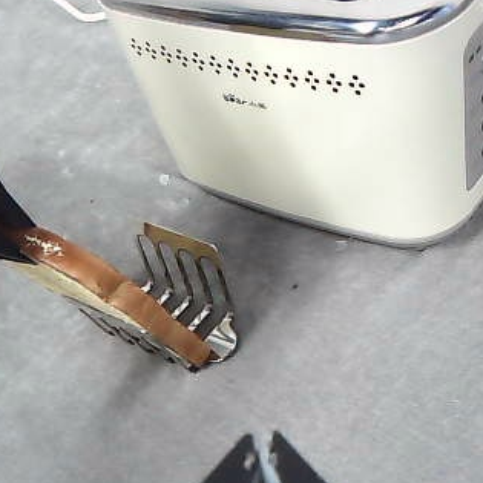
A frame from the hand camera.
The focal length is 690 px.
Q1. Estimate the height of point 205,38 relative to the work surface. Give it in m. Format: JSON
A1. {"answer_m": 0.160}

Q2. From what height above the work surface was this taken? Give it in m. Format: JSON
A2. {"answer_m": 0.377}

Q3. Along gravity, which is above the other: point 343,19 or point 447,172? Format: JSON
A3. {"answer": "point 343,19"}

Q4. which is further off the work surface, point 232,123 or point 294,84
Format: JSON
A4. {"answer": "point 294,84"}

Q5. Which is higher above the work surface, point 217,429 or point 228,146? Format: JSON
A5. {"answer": "point 228,146"}

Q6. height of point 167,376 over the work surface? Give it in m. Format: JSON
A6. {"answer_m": 0.000}

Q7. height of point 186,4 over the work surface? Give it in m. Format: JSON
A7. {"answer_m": 0.177}

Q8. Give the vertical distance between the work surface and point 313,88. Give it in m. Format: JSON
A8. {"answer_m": 0.138}

